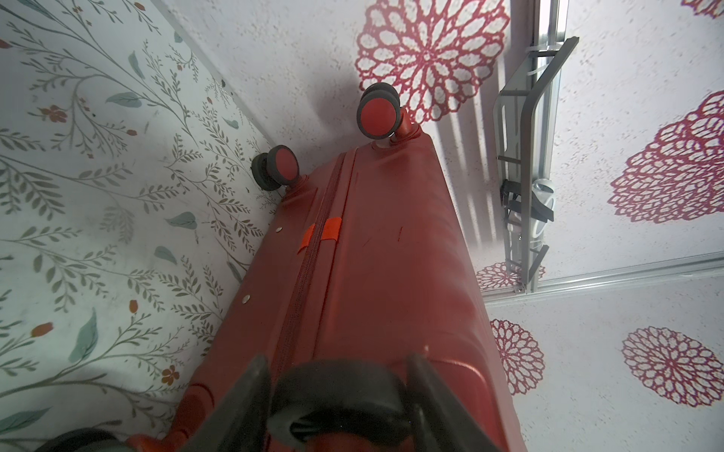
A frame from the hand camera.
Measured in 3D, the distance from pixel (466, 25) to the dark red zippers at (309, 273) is 35.7 cm.
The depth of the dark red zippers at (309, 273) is 22.2 cm.
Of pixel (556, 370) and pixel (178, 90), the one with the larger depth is pixel (556, 370).
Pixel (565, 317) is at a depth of 77.8 cm.
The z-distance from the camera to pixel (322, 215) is 28.7 cm.
